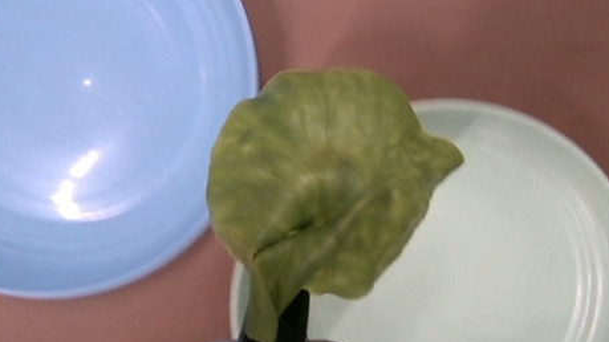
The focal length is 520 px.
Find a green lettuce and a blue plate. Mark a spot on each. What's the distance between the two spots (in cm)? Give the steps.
Green lettuce: pixel (327, 166), depth ≈ 14.3 cm
Blue plate: pixel (69, 47), depth ≈ 24.5 cm
Offset across the image ≈ 13.0 cm
Depth offset = 24.5 − 14.3 = 10.2 cm
Straight-line distance = √(offset across the image² + depth offset²) = √(13.0² + 10.2²) = 16.5 cm
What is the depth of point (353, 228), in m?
0.14
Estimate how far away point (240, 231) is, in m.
0.14
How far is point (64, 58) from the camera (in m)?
0.24
